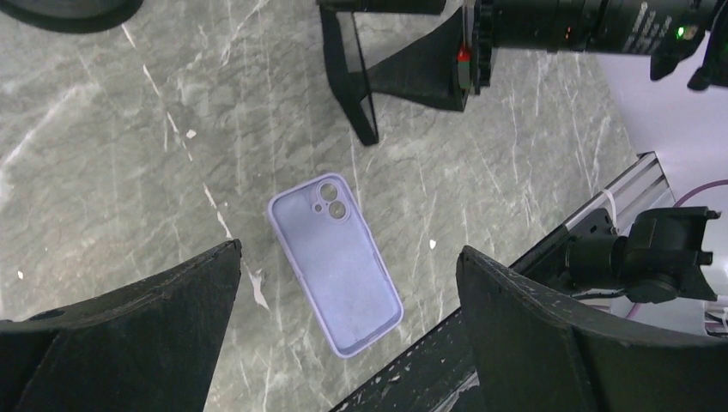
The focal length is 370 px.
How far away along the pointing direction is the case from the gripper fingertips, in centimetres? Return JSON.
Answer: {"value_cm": 10.2}
